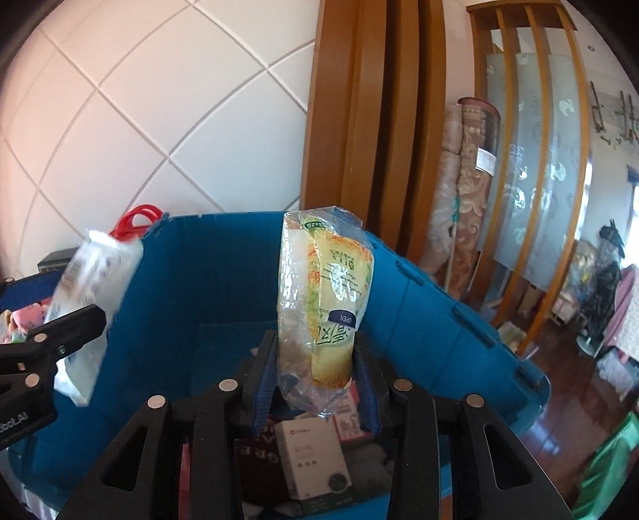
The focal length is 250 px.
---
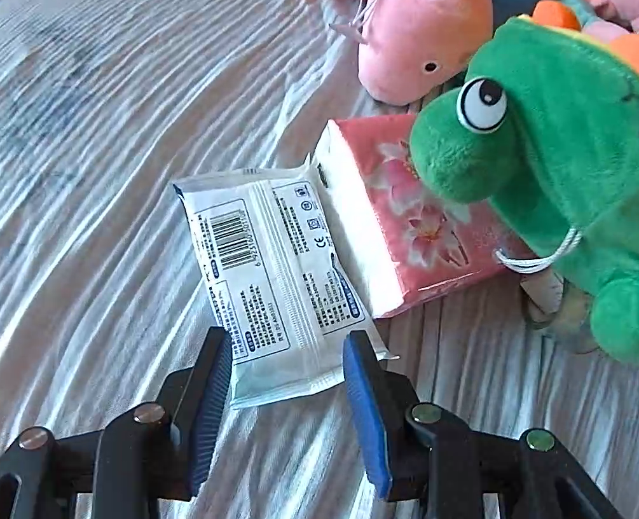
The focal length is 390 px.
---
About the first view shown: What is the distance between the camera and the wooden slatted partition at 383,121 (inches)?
26
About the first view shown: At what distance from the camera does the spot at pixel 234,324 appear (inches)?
24
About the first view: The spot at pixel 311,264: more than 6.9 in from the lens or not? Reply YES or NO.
NO
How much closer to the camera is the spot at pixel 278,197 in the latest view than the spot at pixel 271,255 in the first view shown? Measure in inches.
16
